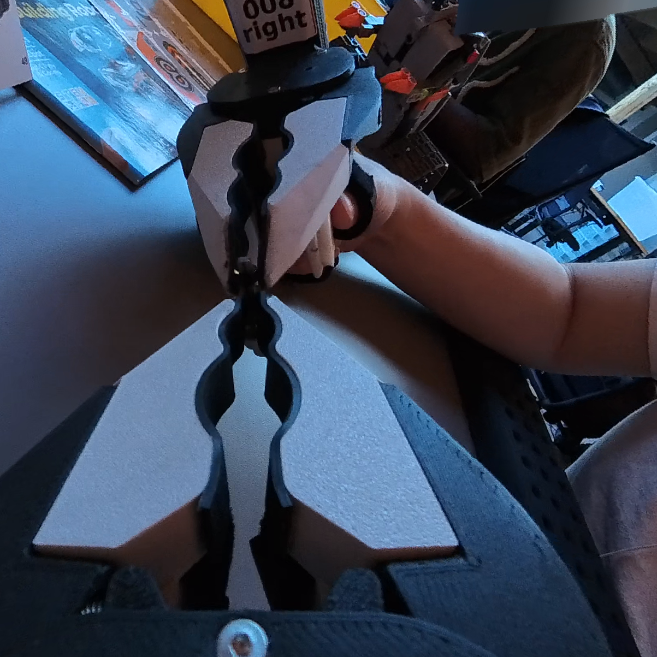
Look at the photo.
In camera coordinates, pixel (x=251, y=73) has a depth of 22.4 centimeters.
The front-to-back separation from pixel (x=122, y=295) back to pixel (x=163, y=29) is 16.8 centimeters.
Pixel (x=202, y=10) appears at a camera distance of 43.6 centimeters.
